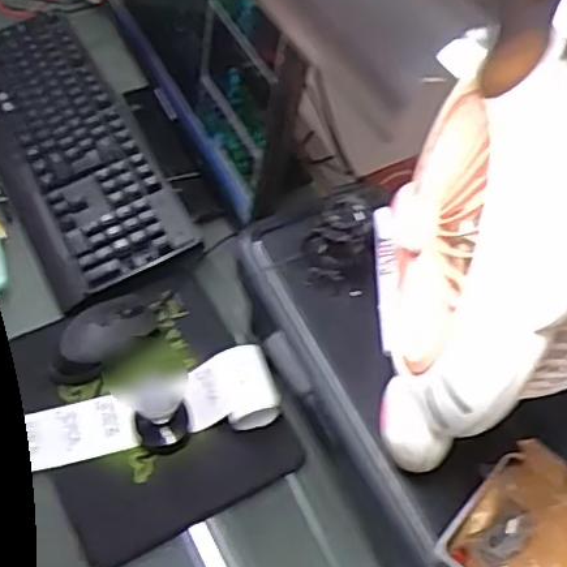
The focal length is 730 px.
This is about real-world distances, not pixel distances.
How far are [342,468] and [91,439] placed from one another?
0.227 metres

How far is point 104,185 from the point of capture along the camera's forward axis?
2.563 ft

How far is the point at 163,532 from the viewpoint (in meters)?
0.614

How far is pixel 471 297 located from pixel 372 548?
28.9cm

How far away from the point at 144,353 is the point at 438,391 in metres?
0.370

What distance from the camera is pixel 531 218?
375mm

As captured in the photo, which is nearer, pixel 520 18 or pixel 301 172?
pixel 520 18

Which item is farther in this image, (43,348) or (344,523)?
(43,348)

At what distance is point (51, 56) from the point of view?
0.893m

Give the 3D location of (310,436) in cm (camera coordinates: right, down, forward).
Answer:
(2.5, 13.7, 65.3)

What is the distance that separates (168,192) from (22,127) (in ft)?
0.668

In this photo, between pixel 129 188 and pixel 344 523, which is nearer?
pixel 344 523

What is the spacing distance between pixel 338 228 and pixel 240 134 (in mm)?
148

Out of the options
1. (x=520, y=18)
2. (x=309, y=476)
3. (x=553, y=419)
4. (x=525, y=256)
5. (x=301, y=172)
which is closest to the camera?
(x=520, y=18)

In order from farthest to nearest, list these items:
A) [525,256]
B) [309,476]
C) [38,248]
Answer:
[38,248] → [309,476] → [525,256]

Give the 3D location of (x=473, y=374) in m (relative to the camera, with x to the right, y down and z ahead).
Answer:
(0.103, 0.049, 0.394)

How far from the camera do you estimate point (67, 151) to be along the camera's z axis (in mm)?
813

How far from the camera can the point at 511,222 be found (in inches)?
15.24

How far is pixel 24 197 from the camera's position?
2.596ft

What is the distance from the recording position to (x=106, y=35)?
3.199 feet

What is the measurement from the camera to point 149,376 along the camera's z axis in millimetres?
695

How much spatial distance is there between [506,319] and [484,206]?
66 millimetres

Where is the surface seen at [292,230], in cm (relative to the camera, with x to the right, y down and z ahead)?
(0.8, -4.8, 65.1)
